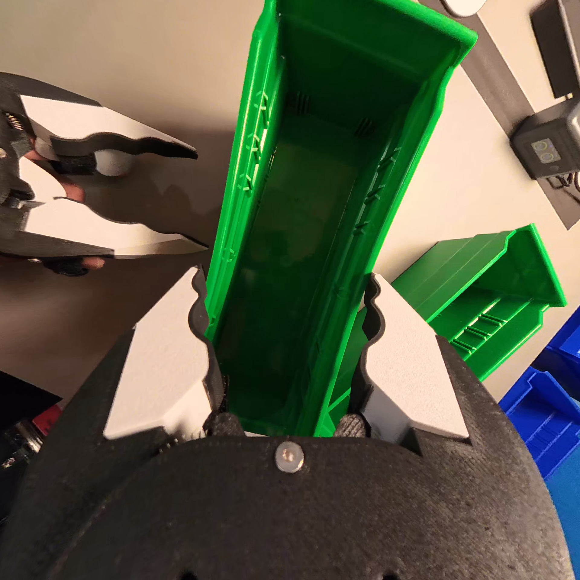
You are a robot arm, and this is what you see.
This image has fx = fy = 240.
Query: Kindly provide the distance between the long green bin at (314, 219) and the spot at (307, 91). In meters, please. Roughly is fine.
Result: Somewhere around 0.09 meters.
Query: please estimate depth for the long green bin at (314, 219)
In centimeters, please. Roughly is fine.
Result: It's roughly 21 centimeters from the lens.
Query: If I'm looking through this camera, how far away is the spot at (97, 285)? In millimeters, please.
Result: Approximately 247 millimeters.
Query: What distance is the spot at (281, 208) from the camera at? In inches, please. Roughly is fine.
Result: Close to 8 inches.
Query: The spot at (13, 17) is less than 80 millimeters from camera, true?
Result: No.
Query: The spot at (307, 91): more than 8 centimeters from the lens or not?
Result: Yes.
